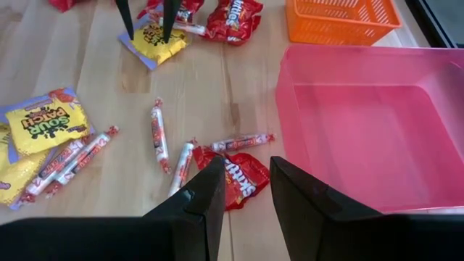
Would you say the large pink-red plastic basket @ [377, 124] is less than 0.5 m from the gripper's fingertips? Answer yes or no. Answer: yes
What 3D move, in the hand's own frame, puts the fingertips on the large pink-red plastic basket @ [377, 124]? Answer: right: 0.185 m, then down: 0.049 m, then forward: 0.201 m
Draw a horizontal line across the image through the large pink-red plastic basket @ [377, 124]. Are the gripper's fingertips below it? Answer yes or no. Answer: yes
